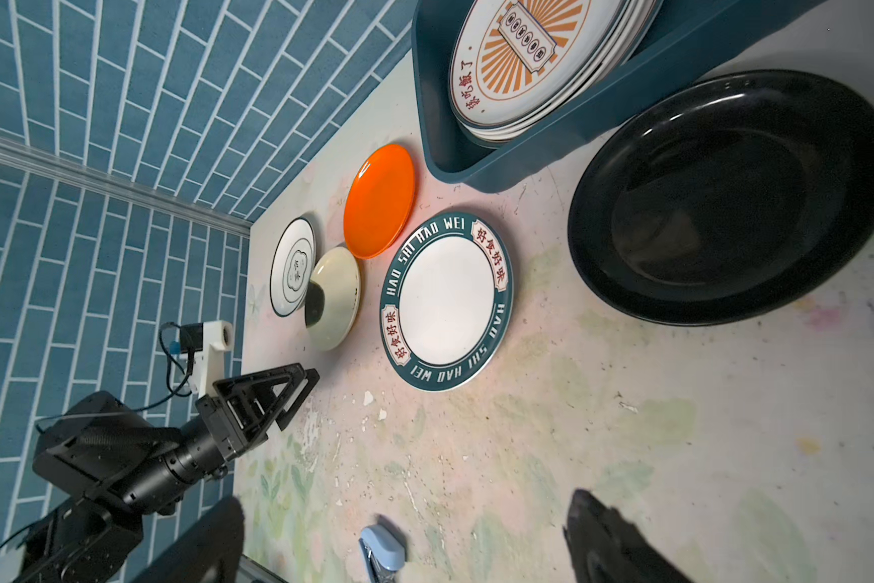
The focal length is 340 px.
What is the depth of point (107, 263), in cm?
72.8
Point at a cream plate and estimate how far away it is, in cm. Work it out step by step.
Position in the image: (328, 309)
Opposite edges: (323, 349), (342, 247)
Apparent size = √((342 − 323)² + (349 − 247)²) = 104 px
Physical size ≈ 15.4 cm
Depth = focal length × physical size / apparent size = 340 × 15.4 / 104 = 50.3 cm
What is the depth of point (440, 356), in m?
0.370
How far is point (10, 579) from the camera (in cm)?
26.9
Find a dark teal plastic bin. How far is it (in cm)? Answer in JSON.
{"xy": [701, 32], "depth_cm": 18.8}
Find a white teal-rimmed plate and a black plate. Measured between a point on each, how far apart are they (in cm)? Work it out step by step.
White teal-rimmed plate: pixel (446, 288), depth ≈ 38.1 cm
Black plate: pixel (721, 212), depth ≈ 21.5 cm
Gap across the image ≈ 15.4 cm
Depth gap = 38.1 − 21.5 = 16.6 cm
Straight-line distance = √(gap across the image² + depth gap²) = √(15.4² + 16.6²) = 22.6 cm
